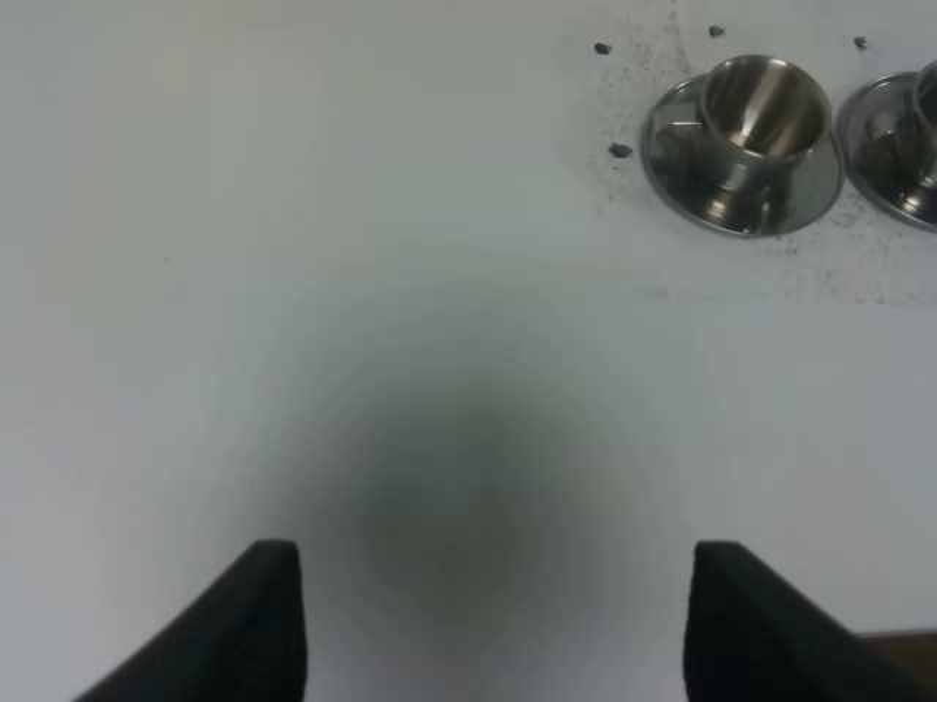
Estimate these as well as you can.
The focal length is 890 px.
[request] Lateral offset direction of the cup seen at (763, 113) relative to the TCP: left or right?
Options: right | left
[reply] right
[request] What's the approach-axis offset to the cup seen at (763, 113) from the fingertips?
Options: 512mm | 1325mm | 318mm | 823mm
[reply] 318mm
